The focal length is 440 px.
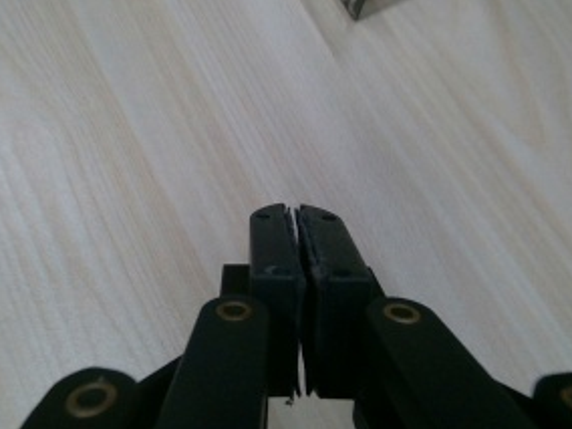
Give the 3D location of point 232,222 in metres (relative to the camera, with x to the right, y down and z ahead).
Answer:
(-0.019, 0.003, 0.151)

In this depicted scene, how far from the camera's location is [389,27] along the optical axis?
172 millimetres

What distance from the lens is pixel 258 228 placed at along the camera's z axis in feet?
0.299

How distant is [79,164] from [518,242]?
158 millimetres

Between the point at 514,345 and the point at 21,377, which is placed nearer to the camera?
the point at 21,377

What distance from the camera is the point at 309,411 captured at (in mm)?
144

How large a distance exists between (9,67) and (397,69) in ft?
0.470

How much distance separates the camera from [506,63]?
0.579 feet

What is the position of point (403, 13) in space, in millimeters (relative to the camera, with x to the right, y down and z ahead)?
(46, -79, 174)

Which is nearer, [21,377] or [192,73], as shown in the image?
[21,377]

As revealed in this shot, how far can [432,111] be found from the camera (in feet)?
0.553

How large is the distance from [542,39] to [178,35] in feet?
0.469

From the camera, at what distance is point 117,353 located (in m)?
0.138

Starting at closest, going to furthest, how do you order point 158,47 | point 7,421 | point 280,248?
point 280,248 → point 7,421 → point 158,47

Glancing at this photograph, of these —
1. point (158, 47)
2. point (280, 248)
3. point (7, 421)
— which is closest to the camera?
point (280, 248)

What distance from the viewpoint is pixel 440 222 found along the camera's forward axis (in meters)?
0.162

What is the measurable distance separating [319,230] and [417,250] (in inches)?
3.14

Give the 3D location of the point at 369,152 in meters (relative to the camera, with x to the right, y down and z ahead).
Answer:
(0.030, -0.023, 0.162)

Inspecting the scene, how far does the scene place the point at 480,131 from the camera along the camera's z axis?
170mm

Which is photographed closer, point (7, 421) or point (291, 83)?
point (7, 421)

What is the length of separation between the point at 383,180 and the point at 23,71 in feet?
0.445

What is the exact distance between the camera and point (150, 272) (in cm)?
14.3
